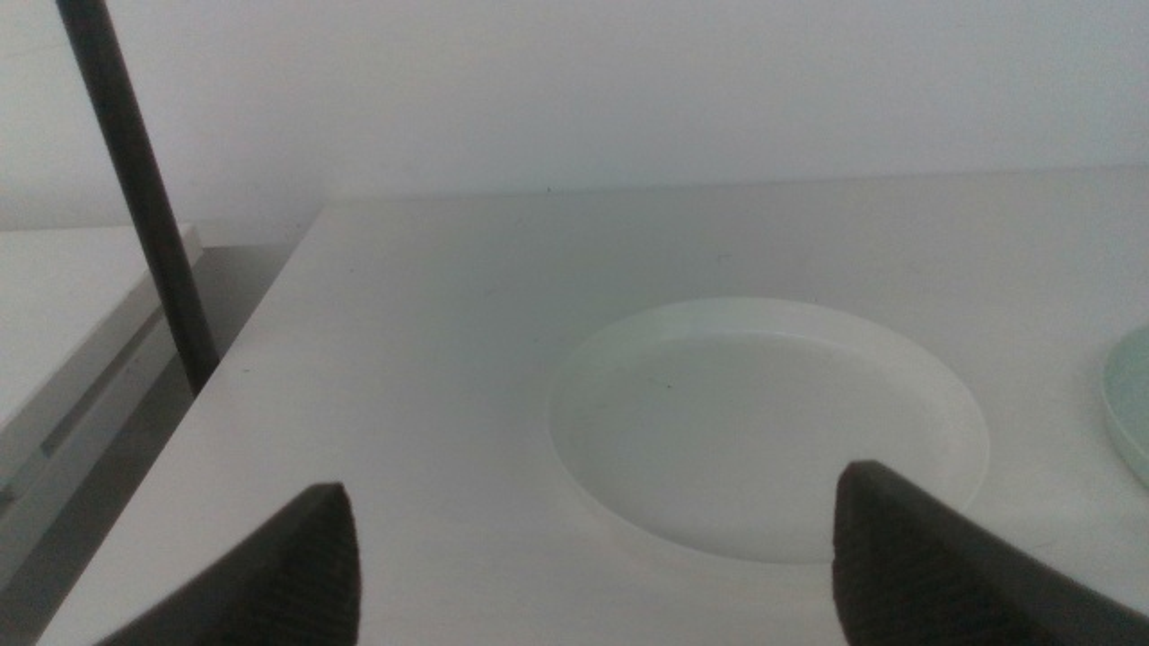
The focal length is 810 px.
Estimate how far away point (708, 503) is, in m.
0.34
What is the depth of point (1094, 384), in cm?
39.5
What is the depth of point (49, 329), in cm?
48.1
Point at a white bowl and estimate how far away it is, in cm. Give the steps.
Pixel: (772, 422)
Edges: (552, 401), (986, 460)
Span in the image = sqrt((986 - 552)^2 + (460 - 401)^2) = 438 px
Physical span ≈ 18.9 cm
Depth = focal length * physical span / span in the image = 810 * 18.9 / 438 = 35.0 cm
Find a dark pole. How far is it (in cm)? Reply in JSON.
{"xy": [133, 198], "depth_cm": 39.0}
